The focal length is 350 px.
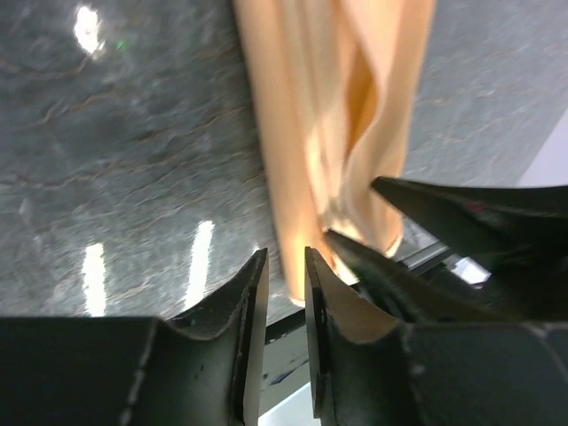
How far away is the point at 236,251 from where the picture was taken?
177mm

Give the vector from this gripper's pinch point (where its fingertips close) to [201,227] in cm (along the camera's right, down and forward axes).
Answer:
(-3.7, -1.3, 0.2)

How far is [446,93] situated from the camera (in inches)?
9.38

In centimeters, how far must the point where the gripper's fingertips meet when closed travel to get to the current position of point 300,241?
3.6

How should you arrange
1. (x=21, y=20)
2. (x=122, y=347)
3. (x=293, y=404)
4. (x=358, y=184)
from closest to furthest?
(x=122, y=347) < (x=21, y=20) < (x=358, y=184) < (x=293, y=404)

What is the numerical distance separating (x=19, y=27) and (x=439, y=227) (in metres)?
0.178

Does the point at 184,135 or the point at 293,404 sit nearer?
the point at 184,135

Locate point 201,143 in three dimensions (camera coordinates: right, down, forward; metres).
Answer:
(-0.032, -0.026, 0.129)

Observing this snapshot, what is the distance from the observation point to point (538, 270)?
0.150 metres

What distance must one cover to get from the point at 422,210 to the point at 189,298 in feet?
0.412

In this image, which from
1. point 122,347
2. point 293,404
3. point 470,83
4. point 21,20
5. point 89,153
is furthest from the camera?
point 293,404

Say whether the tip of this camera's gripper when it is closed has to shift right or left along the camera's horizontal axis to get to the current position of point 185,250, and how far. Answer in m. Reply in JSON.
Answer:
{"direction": "left", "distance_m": 0.044}

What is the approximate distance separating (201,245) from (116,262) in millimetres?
37

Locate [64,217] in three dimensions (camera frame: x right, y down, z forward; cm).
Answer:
(-7.1, 0.1, 10.9)

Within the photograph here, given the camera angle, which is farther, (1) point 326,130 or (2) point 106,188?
(1) point 326,130

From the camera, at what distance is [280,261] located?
210 millimetres

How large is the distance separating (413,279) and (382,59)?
0.099 metres

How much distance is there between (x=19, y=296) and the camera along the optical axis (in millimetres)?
113

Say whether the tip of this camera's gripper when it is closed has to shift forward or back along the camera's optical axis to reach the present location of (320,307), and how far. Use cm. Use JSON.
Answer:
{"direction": "back", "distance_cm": 5.8}

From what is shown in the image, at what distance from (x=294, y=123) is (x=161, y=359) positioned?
0.382 ft

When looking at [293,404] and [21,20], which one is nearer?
[21,20]

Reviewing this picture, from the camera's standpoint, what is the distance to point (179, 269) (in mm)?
156

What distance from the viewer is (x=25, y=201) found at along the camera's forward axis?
9.9 cm

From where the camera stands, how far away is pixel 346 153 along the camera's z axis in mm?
169

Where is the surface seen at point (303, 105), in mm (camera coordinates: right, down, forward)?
(6, -44, 139)

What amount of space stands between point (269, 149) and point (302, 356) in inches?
9.15

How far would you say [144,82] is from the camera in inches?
4.08
